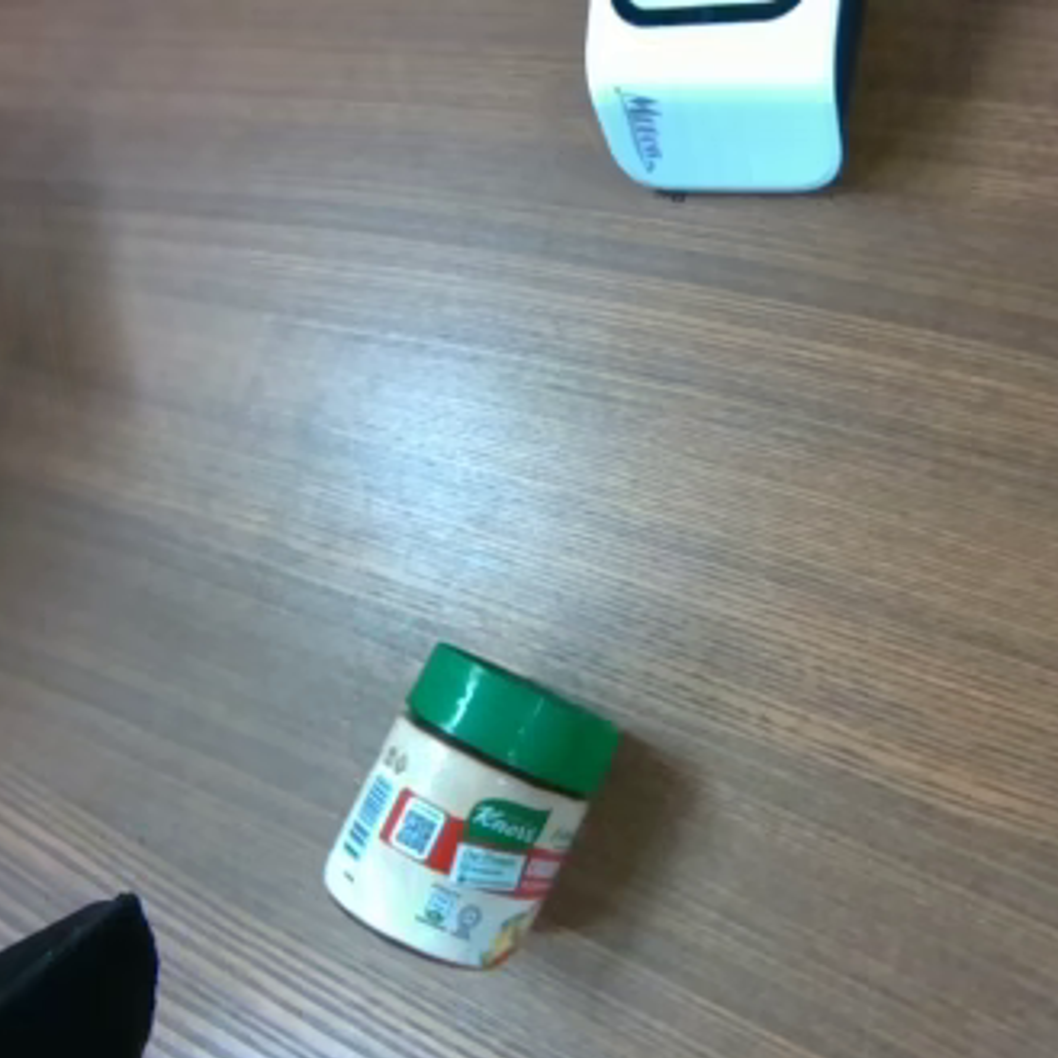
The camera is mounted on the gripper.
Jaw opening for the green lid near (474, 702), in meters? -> Somewhere near 0.025 meters.
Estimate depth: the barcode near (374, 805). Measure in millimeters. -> 308 millimeters.
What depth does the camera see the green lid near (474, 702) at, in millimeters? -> Its depth is about 303 millimeters.
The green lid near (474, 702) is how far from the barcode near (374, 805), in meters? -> Somewhere around 0.044 meters.
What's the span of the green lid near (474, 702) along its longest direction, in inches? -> It's about 2.5 inches long.
